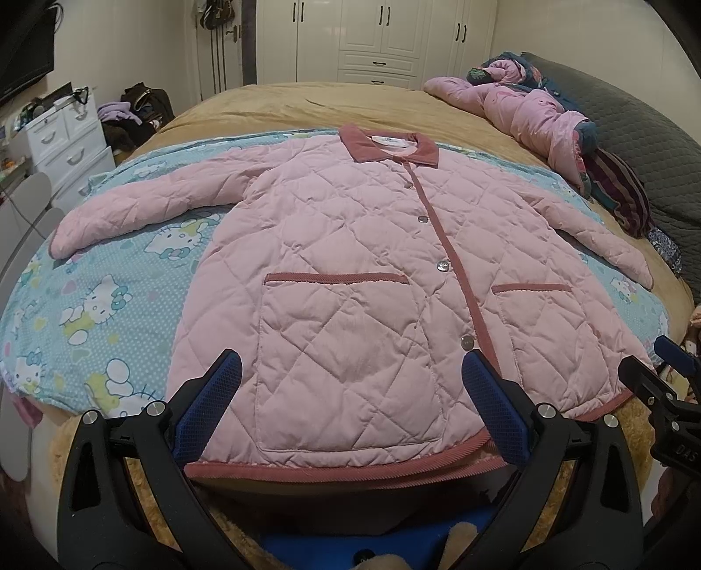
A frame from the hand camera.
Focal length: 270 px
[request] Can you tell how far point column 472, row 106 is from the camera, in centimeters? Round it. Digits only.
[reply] 115
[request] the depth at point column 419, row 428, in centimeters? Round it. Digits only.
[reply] 18
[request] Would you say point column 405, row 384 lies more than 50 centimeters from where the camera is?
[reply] no
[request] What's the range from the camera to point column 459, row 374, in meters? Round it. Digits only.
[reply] 0.21
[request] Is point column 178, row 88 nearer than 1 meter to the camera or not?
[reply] no
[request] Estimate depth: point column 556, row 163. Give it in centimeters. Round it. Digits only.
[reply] 69
